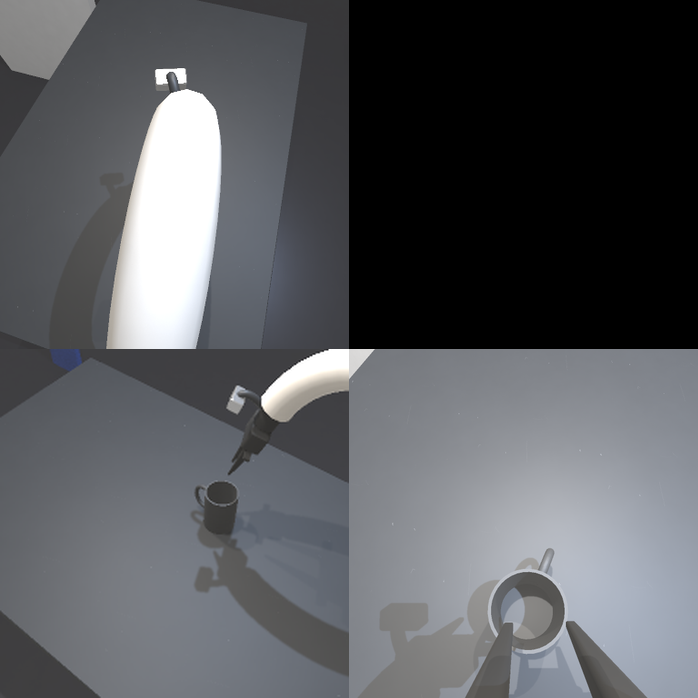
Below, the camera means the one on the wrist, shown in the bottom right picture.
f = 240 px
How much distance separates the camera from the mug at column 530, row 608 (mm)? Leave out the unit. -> 319
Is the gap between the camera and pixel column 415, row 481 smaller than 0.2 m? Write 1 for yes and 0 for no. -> 0
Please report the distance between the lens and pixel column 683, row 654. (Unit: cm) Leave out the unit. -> 30.3
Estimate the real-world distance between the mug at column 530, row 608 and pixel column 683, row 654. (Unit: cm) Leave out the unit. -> 19.7
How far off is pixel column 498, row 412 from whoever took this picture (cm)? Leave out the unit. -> 43.9
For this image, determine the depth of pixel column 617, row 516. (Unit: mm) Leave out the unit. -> 368
